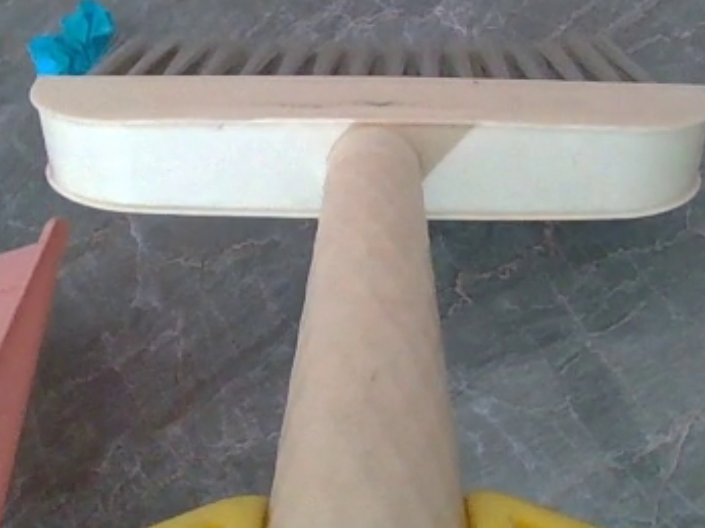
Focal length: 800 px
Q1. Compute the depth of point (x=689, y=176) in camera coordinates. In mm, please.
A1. 177

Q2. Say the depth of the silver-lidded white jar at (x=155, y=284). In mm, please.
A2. Silver-lidded white jar not visible

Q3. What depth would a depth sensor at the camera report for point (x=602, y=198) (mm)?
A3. 174

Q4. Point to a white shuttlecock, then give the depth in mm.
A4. No white shuttlecock in this image

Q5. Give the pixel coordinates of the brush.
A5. (x=373, y=151)

